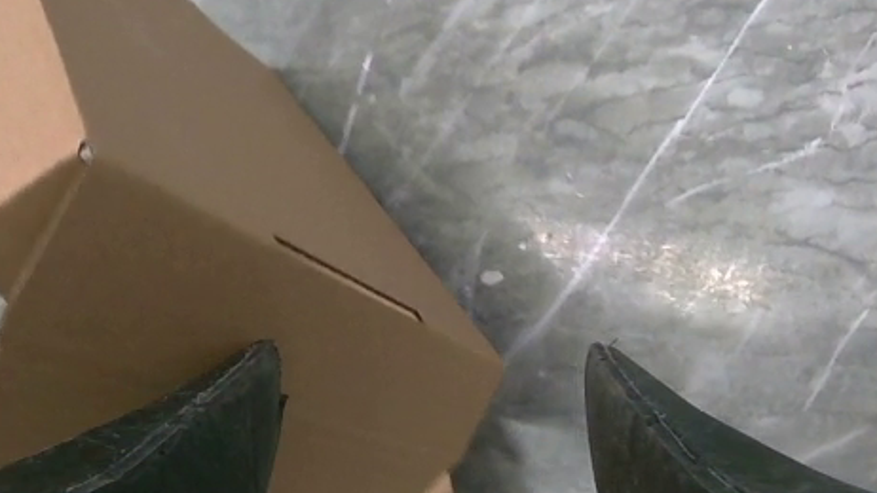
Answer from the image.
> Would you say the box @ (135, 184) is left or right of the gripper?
left
